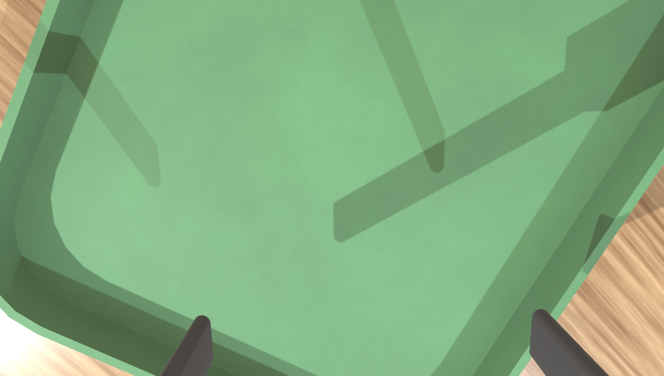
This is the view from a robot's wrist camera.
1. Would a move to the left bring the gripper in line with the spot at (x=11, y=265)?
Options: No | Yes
Yes
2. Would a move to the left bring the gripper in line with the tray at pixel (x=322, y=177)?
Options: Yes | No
Yes
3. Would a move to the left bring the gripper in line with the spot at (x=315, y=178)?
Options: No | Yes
Yes
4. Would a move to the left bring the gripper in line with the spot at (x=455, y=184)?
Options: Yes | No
No
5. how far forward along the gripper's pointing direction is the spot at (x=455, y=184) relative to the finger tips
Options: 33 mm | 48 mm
48 mm
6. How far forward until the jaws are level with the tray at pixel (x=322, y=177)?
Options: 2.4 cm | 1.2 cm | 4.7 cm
4.7 cm
